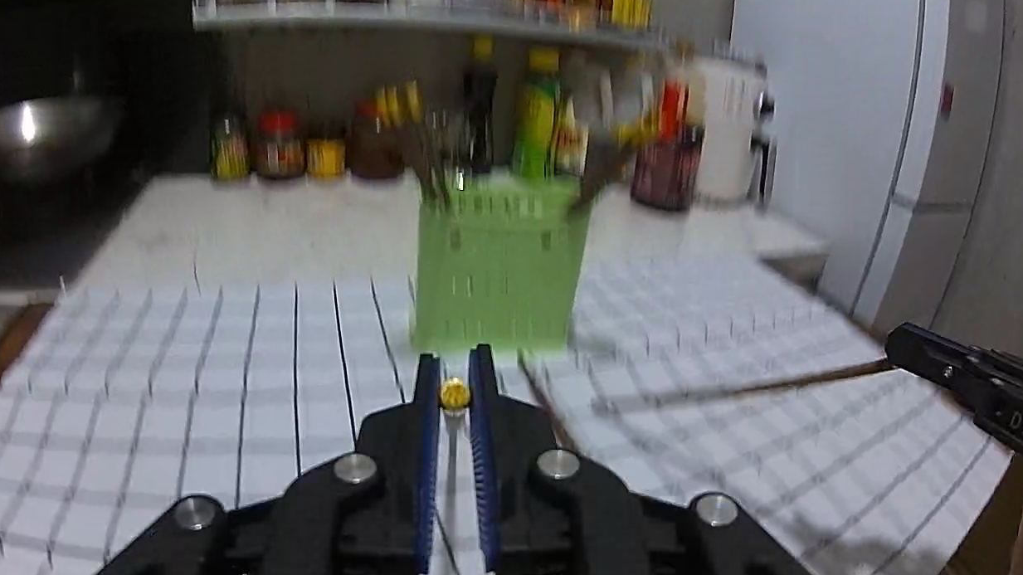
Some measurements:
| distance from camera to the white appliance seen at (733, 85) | 801 mm. |
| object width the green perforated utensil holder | 133 mm. |
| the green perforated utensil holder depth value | 399 mm. |
